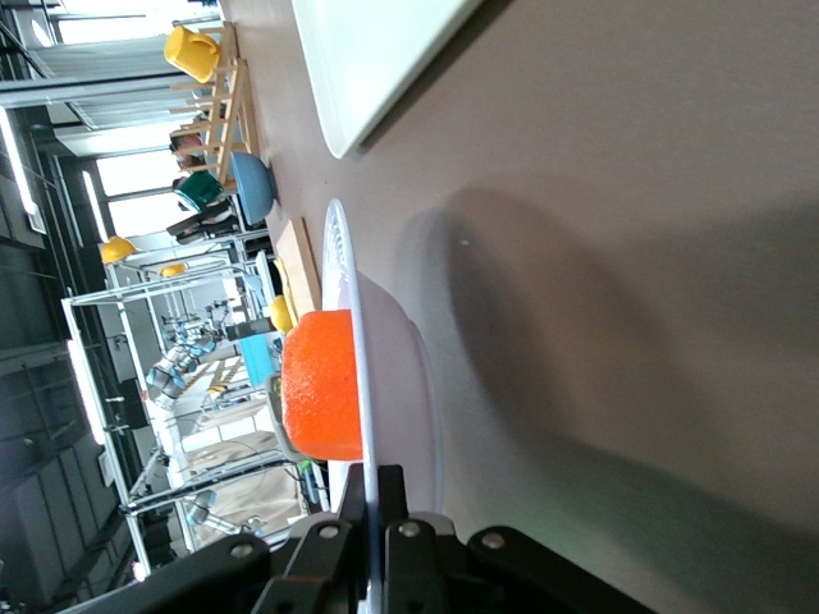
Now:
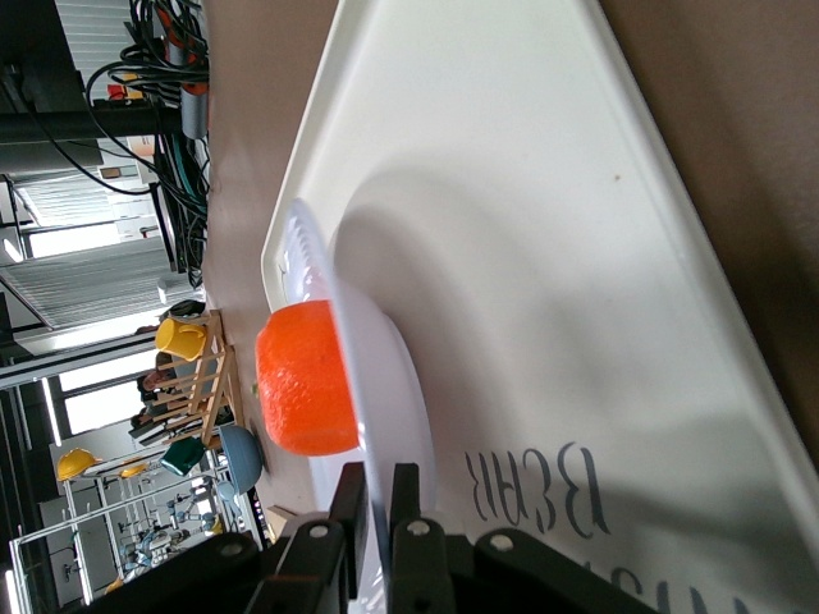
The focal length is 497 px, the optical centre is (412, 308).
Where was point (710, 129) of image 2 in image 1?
out of view
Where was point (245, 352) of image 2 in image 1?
[254, 46]
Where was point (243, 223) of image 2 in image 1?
out of view
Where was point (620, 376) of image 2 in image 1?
out of view
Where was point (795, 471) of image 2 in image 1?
out of view
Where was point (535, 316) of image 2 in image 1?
out of view
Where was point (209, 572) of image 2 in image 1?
on the gripper
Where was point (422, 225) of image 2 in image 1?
out of view
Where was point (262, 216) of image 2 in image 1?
out of view
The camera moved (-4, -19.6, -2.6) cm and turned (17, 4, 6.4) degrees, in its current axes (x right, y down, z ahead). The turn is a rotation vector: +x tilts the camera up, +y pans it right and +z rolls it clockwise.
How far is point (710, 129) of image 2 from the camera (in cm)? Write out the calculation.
Same point in image 1: out of view, so can't triangulate
Estimated depth ≈ 9.8 cm
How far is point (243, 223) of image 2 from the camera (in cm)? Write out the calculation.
Same point in image 1: out of view, so can't triangulate
Estimated depth ≈ 55.2 cm
